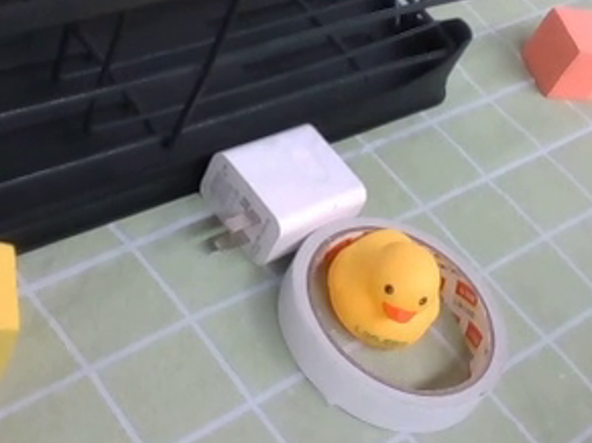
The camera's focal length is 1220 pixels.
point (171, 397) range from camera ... 18 in.
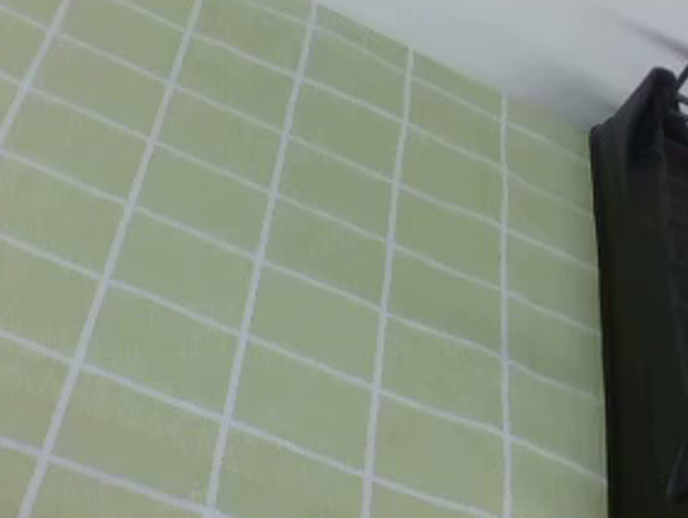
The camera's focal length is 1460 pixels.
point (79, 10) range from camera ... 24 in.
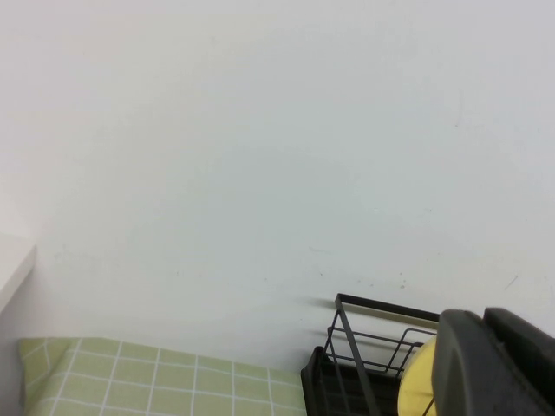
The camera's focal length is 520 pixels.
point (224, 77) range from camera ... 22 in.
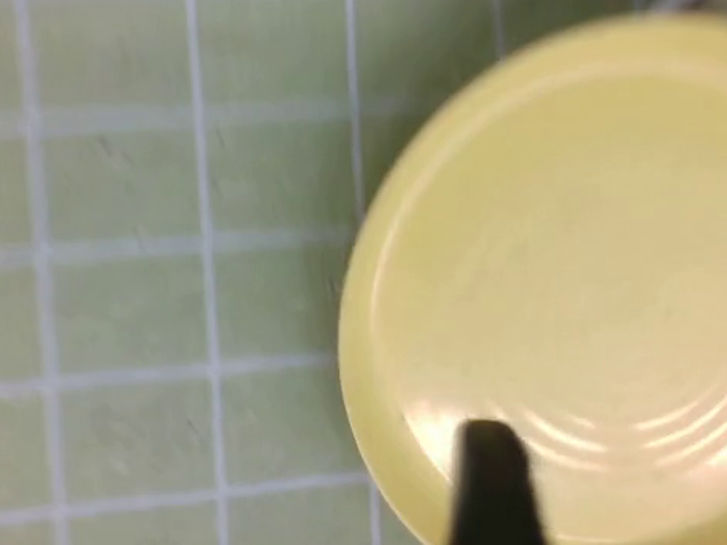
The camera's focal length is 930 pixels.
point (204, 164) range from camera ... 12 in.
